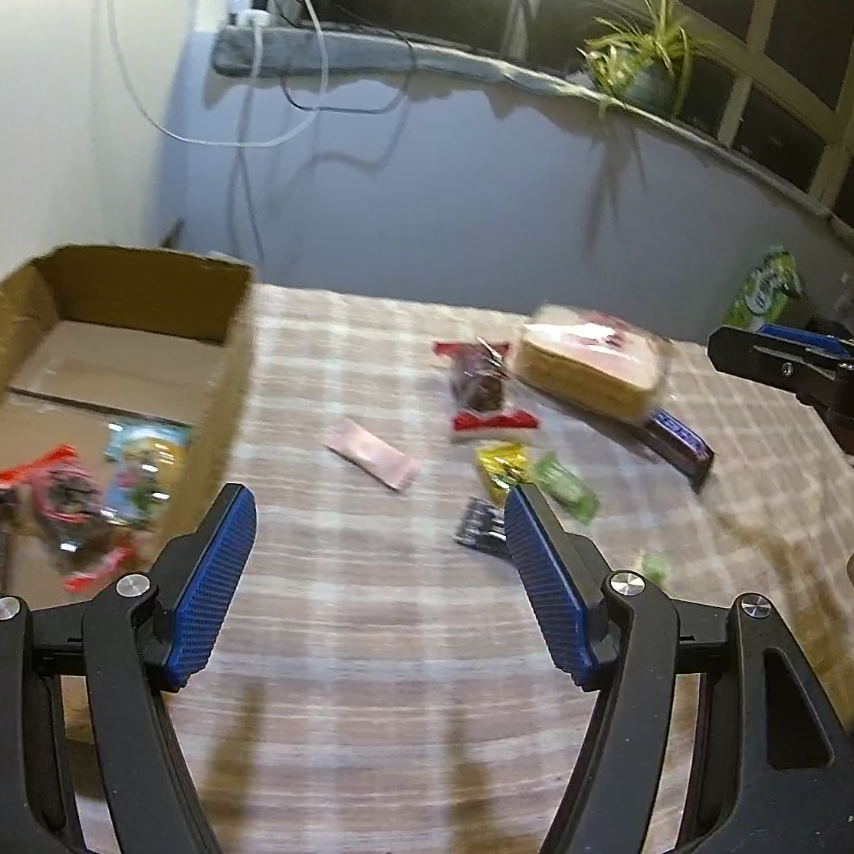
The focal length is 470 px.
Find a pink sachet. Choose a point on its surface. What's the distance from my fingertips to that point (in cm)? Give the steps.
Where the fingertips would meet: at (380, 491), depth: about 13.1 cm
Pink sachet: at (369, 464), depth: about 25.0 cm
Ahead = object depth - fingertip depth = 25.0 - 13.1 = 11.9 cm
Right of the fingertips: about -0.6 cm
Down from the fingertips: about 1.7 cm
Total distance = sqrt(ahead^2 + right^2 + down^2) = sqrt(11.9^2 + (-0.6)^2 + 1.7^2) = 12.0 cm
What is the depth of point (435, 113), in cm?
63.2
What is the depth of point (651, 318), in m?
0.876
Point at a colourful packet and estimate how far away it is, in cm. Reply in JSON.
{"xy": [144, 464], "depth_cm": 20.2}
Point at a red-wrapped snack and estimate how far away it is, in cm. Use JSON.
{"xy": [63, 496], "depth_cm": 16.4}
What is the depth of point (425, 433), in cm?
27.8
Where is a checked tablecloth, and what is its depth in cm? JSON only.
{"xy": [358, 626], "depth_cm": 18.2}
